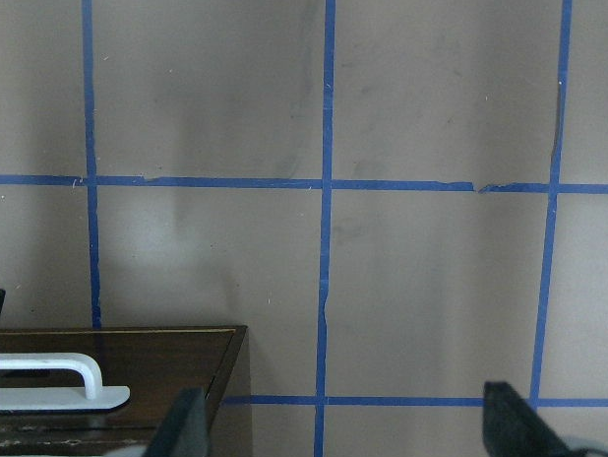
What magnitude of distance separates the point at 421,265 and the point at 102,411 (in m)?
0.33

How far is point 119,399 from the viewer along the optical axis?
1.154 ft

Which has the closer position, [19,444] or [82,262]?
[19,444]

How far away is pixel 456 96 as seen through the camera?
0.46m

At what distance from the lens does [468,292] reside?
0.49 meters

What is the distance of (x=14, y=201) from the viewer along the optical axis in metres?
0.47

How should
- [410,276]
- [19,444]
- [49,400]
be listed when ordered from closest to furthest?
1. [19,444]
2. [49,400]
3. [410,276]

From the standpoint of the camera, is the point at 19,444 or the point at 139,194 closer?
the point at 19,444

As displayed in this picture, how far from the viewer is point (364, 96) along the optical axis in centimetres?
46.3

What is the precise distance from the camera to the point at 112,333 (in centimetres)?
47.9

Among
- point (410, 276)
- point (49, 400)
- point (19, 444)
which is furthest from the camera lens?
point (410, 276)

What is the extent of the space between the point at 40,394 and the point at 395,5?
471 millimetres

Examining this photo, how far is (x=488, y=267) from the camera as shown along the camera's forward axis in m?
0.49

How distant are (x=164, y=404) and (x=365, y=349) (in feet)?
0.76

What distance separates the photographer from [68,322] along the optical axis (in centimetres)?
49.3

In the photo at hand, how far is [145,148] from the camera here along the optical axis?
0.47 metres

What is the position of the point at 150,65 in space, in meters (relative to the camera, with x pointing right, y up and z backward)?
(-0.154, 0.163, -0.457)

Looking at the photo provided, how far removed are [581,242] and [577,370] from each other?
144mm

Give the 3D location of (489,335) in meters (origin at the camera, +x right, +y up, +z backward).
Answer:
(0.203, -0.117, -0.498)

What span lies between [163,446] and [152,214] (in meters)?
0.39

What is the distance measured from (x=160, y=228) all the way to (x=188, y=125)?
0.11m

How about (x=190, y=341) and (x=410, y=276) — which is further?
(x=410, y=276)

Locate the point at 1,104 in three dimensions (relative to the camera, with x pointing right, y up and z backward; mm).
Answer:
(-306, 125, -461)
